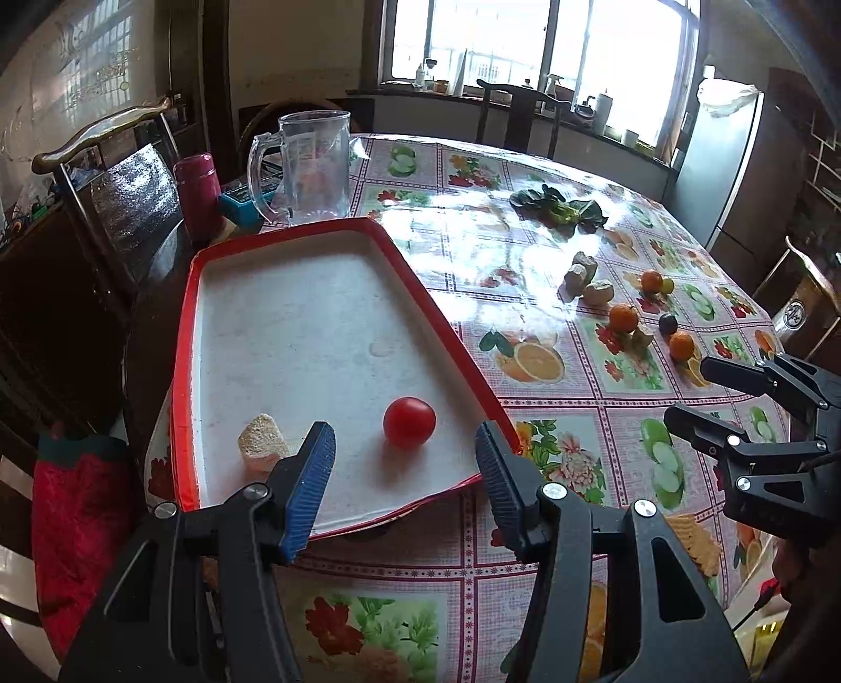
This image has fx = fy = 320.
A grasp on the red round fruit at <410, 418> requires a jaw opening of about 0.03 meters.
From the lens, the red round fruit at <410, 418> is about 0.19 meters away.
